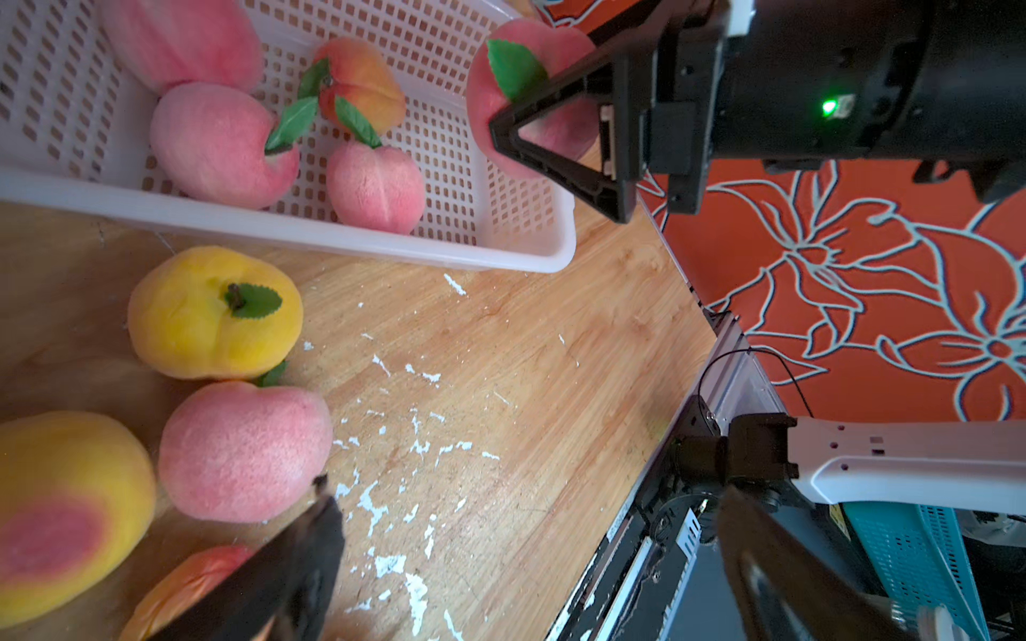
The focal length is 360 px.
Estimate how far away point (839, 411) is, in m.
0.615
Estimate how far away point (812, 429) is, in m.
0.364
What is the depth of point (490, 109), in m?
0.174
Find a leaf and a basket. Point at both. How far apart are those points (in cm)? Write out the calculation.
Leaf: at (518, 70), depth: about 16.4 cm
Basket: at (521, 230), depth: about 35.1 cm
Gap across the image: about 3.0 cm
Depth gap = 35.1 - 16.4 = 18.7 cm
Total distance = sqrt(gap across the image^2 + depth gap^2) = sqrt(3.0^2 + 18.7^2) = 18.9 cm
